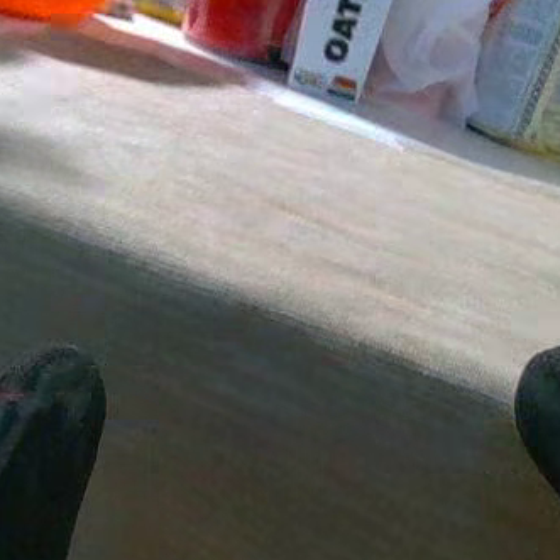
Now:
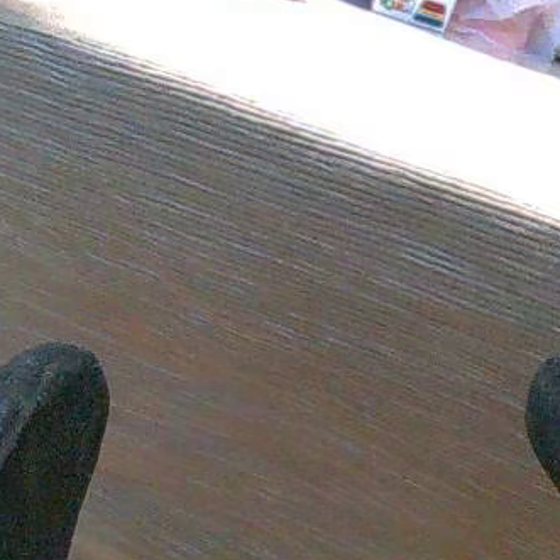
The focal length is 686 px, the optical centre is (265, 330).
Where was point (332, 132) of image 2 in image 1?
[155, 255]
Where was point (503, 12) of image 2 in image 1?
[413, 86]
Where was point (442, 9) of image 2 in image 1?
[353, 84]
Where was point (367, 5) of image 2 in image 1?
[284, 80]
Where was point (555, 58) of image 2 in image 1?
[466, 126]
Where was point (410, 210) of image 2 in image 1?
[226, 328]
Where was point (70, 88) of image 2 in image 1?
out of view
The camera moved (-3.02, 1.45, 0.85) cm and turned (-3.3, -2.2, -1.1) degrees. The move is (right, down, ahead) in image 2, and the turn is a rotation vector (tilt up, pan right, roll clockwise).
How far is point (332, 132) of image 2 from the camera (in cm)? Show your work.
Match in image 1: (155, 255)
Lens distortion: small
Corrected for the turn = (155, 255) rotated by (3.3, 2.2, 1.1) degrees = (183, 213)
Parallax in x = 183 - 332 = -149 px
Pixels from centre = 183 - 265 = -82 px
Depth = (focal length * move right - pixels from centre * move ahead) / parallax = (686 * (-3.02) - (-82) * 0.85) / (-149) = (-2071.72 - (-69.7)) / (-149) = -2002.02 / (-149) = 13.4 cm
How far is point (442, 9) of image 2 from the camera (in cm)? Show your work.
Match in image 1: (353, 84)
Lens distortion: small
Corrected for the turn = (353, 84) rotated by (3.3, 2.2, 1.1) degrees = (387, 39)
Parallax in x = 387 - 442 = -55 px
Pixels from centre = 387 - 265 = 122 px
Depth = (focal length * move right - pixels from centre * move ahead) / parallax = (686 * (-3.02) - 122 * 0.85) / (-55) = (-2071.72 - 103.7) / (-55) = -2175.42 / (-55) = 39.6 cm
